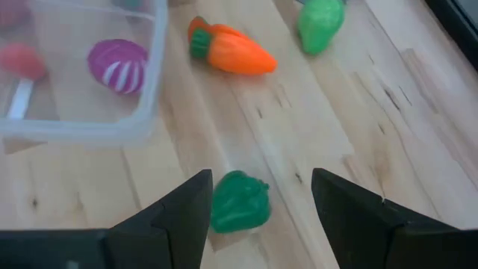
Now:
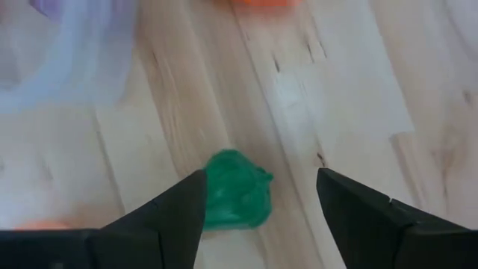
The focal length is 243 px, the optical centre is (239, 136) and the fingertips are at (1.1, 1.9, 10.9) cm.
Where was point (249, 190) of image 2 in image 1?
[253, 197]
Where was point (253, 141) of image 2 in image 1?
[248, 166]
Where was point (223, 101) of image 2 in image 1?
[224, 140]
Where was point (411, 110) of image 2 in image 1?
[350, 139]
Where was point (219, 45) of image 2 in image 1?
[219, 103]
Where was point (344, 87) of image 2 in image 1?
[306, 127]
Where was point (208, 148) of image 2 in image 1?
[215, 173]
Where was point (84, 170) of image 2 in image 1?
[113, 198]
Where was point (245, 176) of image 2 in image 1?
[249, 187]
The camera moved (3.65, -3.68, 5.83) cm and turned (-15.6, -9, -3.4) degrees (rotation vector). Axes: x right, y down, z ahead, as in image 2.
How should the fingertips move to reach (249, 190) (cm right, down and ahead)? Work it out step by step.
In image 1: (253, 197)
Lens distortion: small
Corrected for the turn = (253, 197) rotated by (15.6, 9, 3.4) degrees = (289, 132)
Parallax in y = 132 - 190 = -58 px
Pixels from centre = 132 - 136 = -4 px
Depth = (focal length · move down - pixels from centre · move ahead) / parallax = (243 · (-3.68) - (-4) · 5.83) / (-58) = (-894.24 - (-23.32)) / (-58) = -870.92 / (-58) = 15.0 cm
Right of the camera = (x - centre x) · depth / focal length = (249 - 239) · 15.0 / 243 = 0.6 cm
Down from the camera = (y - centre y) · depth / focal length = (190 - 136) · 15.0 / 243 = 3.3 cm
From the fingertips = (right, down, depth) - fingertips = (0.6, 3.3, 15.0) - (1.1, 1.9, 10.9) = (-0.5, 1.4, 4.1) cm
Between the fingers? no
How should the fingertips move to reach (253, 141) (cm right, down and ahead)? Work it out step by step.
In image 1: (248, 166)
Lens distortion: small
Corrected for the turn = (248, 166) rotated by (15.6, 9, 3.4) degrees = (287, 101)
Parallax in y = 101 - 141 = -40 px
Pixels from centre = 101 - 136 = -35 px
Depth = (focal length · move down - pixels from centre · move ahead) / parallax = (243 · (-3.68) - (-35) · 5.83) / (-40) = (-894.24 - (-204.05)) / (-40) = -690.19 / (-40) = 17.3 cm
Right of the camera = (x - centre x) · depth / focal length = (253 - 239) · 17.3 / 243 = 1.0 cm
Down from the camera = (y - centre y) · depth / focal length = (141 - 136) · 17.3 / 243 = 0.4 cm
From the fingertips = (right, down, depth) - fingertips = (1.0, 0.4, 17.3) - (1.1, 1.9, 10.9) = (-0.1, -1.5, 6.4) cm
Between the fingers? no
